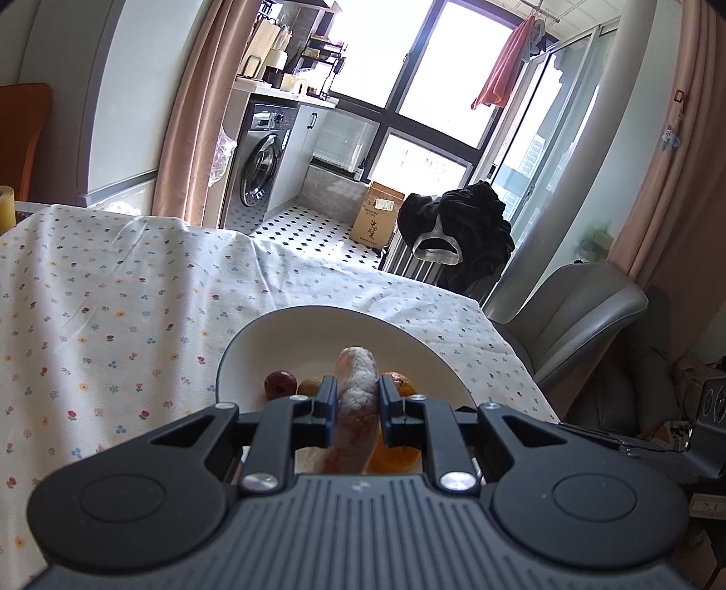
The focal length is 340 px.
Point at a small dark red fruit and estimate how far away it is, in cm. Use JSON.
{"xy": [281, 384], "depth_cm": 23.4}
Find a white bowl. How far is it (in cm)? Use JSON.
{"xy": [301, 341], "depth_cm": 28.4}
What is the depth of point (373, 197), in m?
2.41
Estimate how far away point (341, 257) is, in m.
2.26
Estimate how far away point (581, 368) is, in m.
1.06
